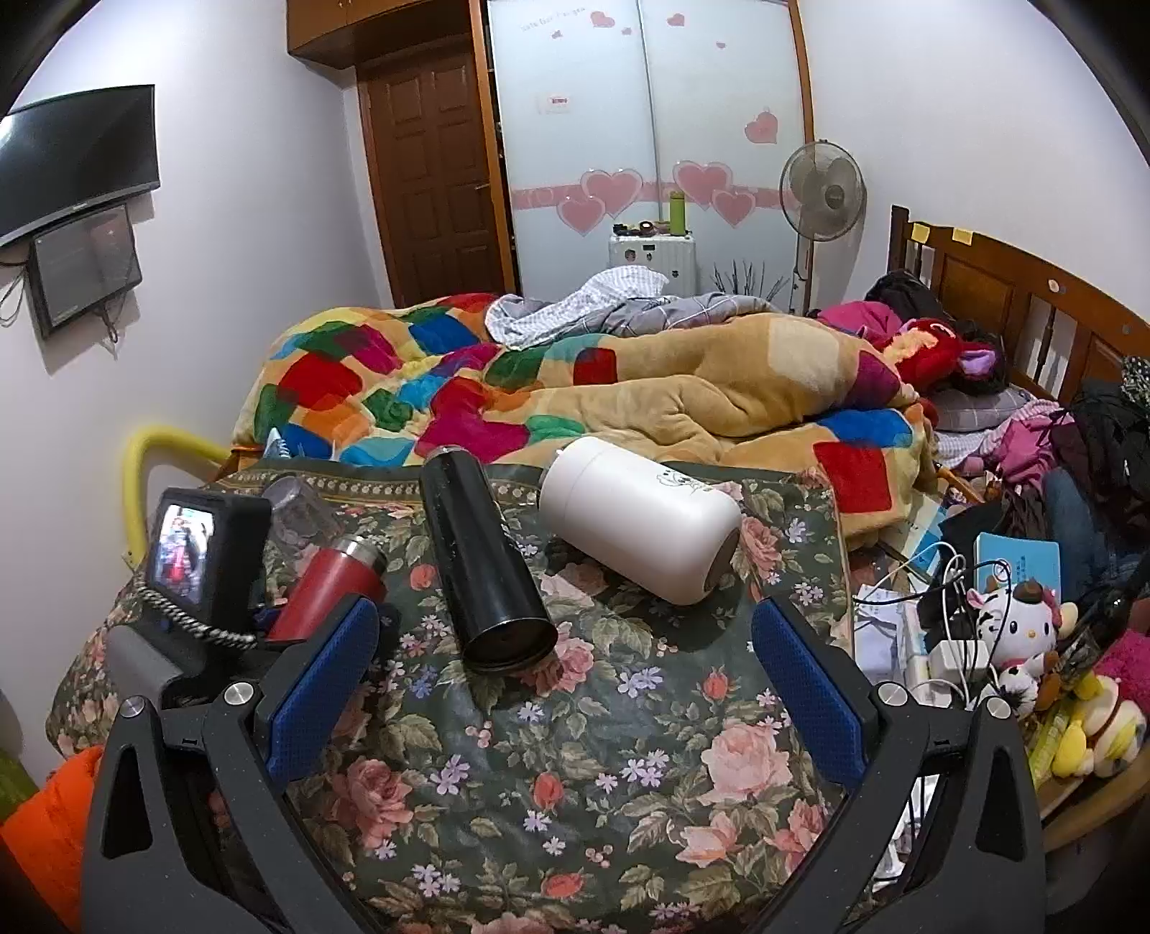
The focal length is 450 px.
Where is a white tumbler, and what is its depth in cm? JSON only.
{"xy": [640, 516], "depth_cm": 27.4}
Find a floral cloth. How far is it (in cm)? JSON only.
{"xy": [637, 783], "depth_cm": 20.7}
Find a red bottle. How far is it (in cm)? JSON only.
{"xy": [353, 565], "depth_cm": 26.3}
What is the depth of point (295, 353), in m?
0.781
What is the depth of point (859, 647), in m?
0.401
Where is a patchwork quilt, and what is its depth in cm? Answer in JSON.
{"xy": [361, 387], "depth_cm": 77.5}
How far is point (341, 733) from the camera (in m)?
0.238
